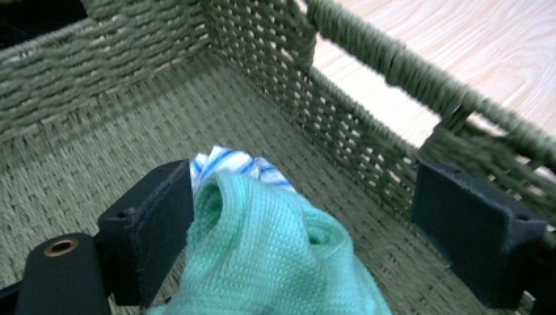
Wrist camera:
| excess range of the spot at pixel [251, 87] relative to the spot at pixel [307, 76] (m) | 0.08 |
| the cloth at [276, 261] distance from viewpoint (m) | 0.12 |
| the spot at pixel [33, 168] z distance from camera (m) | 0.23 |
| the spot at pixel [108, 236] or the spot at pixel [411, 15] in front | spot at pixel [108, 236] |
| range to the spot at pixel [84, 229] (m) | 0.20 |
